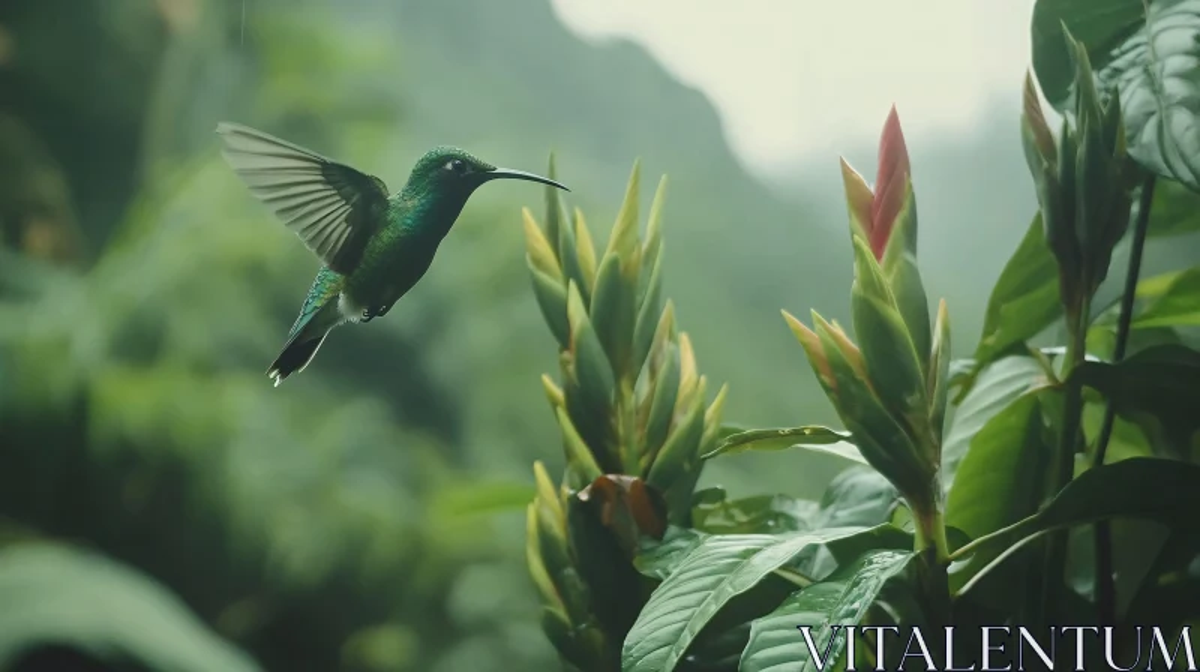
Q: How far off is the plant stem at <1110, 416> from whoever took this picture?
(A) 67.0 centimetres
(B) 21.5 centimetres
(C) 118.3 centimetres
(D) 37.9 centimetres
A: (D)
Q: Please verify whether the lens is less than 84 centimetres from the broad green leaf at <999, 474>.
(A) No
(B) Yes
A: (B)
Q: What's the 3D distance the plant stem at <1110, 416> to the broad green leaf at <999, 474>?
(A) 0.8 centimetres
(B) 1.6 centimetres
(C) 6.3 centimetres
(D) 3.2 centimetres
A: (D)
